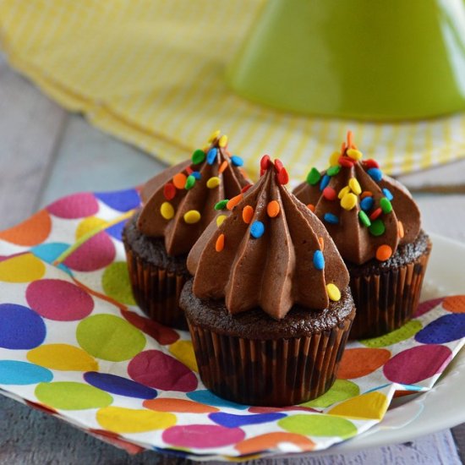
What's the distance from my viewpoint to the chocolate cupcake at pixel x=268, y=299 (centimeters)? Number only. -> 49.5
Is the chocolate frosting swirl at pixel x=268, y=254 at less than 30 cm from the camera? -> No.
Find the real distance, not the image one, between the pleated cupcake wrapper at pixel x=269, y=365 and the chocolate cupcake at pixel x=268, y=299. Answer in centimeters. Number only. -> 2.6
